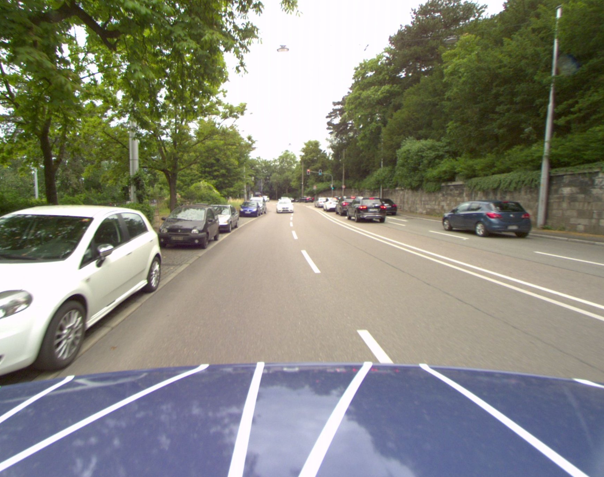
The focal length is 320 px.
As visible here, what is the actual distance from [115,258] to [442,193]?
24.2 metres

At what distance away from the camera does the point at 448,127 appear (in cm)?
2692

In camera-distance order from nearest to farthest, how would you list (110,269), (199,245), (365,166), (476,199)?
(110,269), (199,245), (476,199), (365,166)

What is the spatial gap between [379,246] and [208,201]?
51.8 ft

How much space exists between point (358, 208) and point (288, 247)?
10509 millimetres

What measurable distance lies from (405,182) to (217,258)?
24527 mm

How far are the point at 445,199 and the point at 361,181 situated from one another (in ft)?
94.1

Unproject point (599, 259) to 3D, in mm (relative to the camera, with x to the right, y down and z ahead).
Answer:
(7683, 473, 9590)

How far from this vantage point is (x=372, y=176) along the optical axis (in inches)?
1809

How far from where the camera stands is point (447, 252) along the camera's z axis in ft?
33.9

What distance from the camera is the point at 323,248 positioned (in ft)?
36.4

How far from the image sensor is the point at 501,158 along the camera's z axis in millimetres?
20622

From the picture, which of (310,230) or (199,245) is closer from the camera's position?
(199,245)

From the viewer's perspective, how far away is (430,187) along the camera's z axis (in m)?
26.0

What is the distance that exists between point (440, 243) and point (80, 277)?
38.0ft

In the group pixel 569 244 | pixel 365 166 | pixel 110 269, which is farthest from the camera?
pixel 365 166

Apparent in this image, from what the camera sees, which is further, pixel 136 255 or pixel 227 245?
pixel 227 245

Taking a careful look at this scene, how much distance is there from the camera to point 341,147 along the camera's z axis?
64465 millimetres

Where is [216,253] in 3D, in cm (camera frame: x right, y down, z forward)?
(-285, 48, 1015)

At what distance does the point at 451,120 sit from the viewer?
26289 millimetres

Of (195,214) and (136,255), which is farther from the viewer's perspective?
(195,214)

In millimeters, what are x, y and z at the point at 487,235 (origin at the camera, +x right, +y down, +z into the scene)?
(7110, -201, 13607)

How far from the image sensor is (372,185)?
44.1 metres
